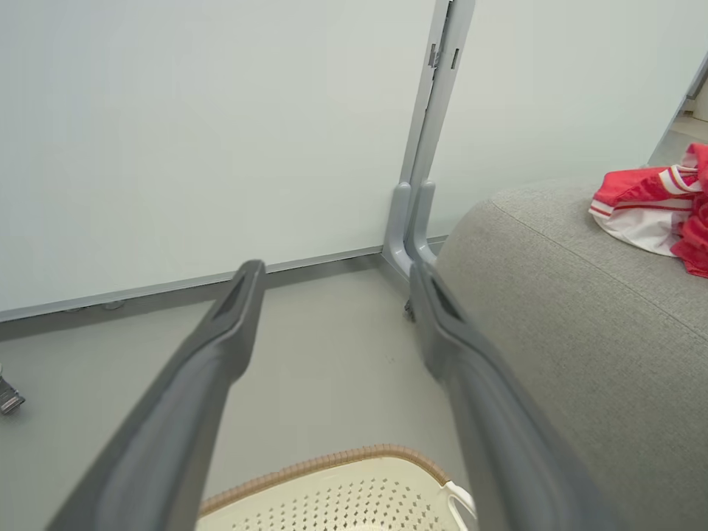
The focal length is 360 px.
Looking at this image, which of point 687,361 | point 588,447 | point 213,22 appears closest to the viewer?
point 687,361

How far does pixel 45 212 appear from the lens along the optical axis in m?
0.478

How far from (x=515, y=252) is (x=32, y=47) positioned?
0.642 meters

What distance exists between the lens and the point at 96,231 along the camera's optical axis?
528 millimetres

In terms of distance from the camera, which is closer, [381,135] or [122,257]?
[122,257]

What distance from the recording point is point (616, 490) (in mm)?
380

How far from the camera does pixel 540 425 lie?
0.065m

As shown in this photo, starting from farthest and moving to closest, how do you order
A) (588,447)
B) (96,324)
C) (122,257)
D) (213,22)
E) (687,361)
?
(96,324) → (122,257) → (213,22) → (588,447) → (687,361)

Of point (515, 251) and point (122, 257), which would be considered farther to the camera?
point (122, 257)

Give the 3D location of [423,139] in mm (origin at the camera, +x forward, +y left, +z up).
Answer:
(738, -142, 259)

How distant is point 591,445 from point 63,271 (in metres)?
0.757

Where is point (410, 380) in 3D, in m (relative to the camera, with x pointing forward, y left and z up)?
(0.644, -0.099, -0.202)

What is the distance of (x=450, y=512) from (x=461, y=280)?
295 millimetres

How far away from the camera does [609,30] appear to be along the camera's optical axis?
79.4 cm

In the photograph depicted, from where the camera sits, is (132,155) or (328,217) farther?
(328,217)

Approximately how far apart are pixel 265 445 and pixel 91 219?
1.408 ft

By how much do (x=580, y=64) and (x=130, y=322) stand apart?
3.613 feet

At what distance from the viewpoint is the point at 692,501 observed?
324 mm

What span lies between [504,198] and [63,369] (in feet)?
2.430

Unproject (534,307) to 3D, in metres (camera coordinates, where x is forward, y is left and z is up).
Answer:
(0.444, -0.214, -0.049)

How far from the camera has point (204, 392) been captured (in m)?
0.067

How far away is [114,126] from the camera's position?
1.518 ft

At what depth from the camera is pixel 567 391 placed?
41.6 centimetres
